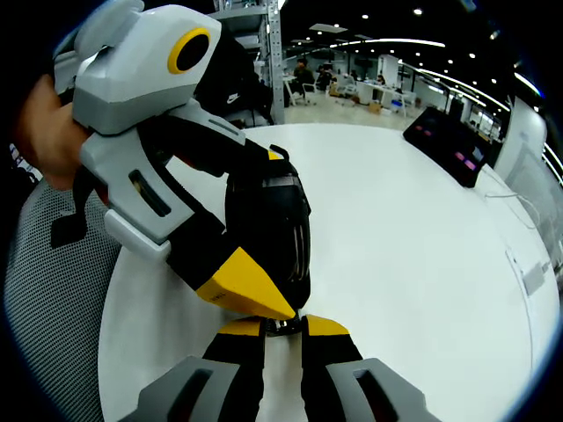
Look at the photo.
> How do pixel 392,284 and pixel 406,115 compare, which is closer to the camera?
pixel 392,284
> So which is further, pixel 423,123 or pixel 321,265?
pixel 423,123
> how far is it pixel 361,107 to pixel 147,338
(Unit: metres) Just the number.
4.284
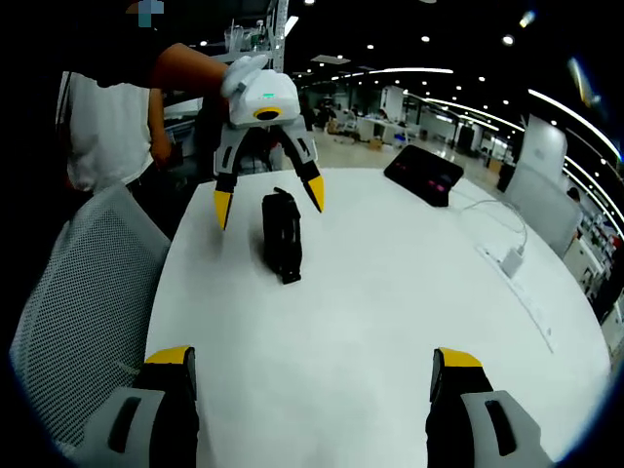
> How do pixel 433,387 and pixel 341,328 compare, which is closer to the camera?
pixel 433,387
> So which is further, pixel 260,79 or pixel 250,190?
pixel 250,190
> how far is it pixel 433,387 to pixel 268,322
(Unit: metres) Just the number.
0.173
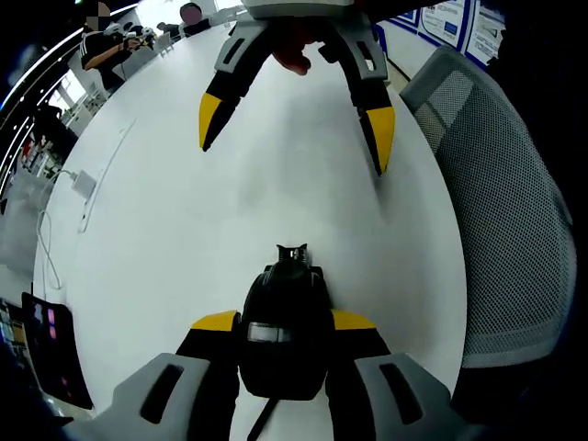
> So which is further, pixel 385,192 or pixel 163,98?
pixel 163,98
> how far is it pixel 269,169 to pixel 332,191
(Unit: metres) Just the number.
0.074
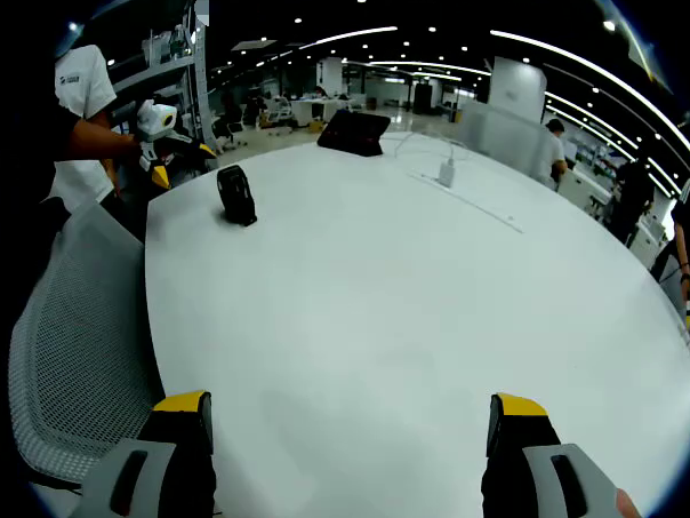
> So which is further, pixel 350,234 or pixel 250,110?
pixel 250,110
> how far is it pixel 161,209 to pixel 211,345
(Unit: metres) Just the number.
0.438
